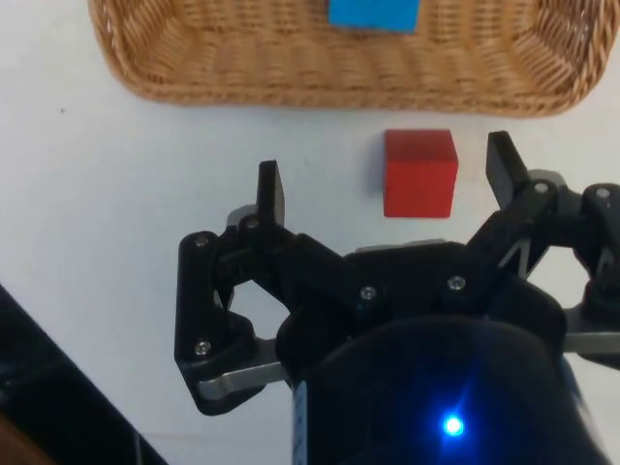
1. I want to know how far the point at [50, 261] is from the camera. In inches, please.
Approximately 21.5 in.
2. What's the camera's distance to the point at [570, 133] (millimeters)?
Approximately 437 mm.
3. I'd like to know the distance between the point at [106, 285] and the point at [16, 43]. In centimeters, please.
Approximately 23.0 cm.
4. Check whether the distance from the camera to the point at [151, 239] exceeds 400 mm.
Yep.
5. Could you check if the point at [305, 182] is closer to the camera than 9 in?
Nope.
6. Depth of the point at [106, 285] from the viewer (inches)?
Approximately 22.1 in.
